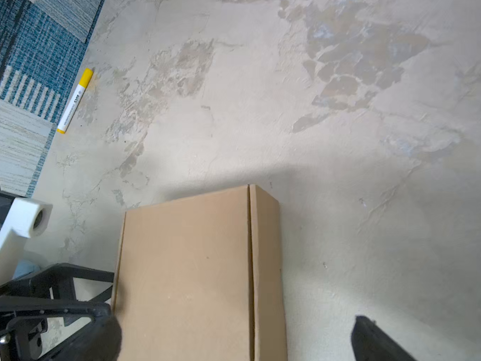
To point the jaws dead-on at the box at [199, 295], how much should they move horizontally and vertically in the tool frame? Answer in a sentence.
You'd move 1.1 inches left and 2.1 inches down.
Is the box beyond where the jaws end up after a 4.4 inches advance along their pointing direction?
No
